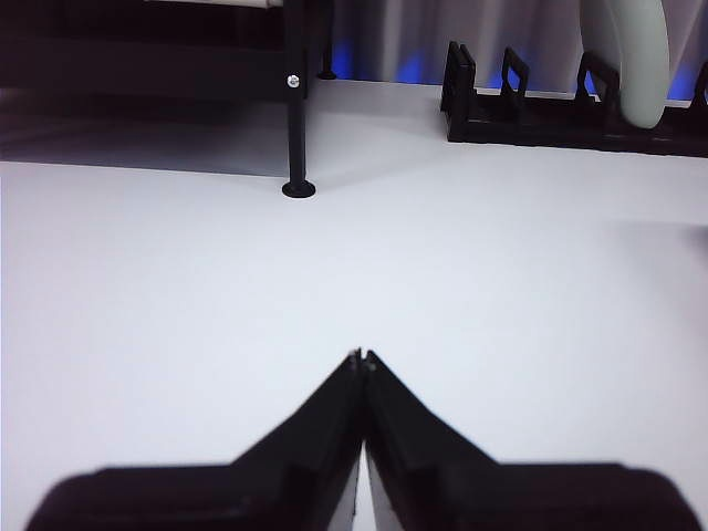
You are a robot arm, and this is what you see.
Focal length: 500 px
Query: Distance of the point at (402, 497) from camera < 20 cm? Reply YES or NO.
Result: YES.
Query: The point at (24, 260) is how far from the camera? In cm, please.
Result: 33.1 cm.
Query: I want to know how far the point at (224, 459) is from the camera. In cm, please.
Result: Around 22.4 cm.
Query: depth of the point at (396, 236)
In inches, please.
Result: Roughly 15.1 in.
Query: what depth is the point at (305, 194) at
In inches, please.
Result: Approximately 16.7 in.
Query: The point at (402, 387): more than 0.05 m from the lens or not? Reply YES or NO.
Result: YES.
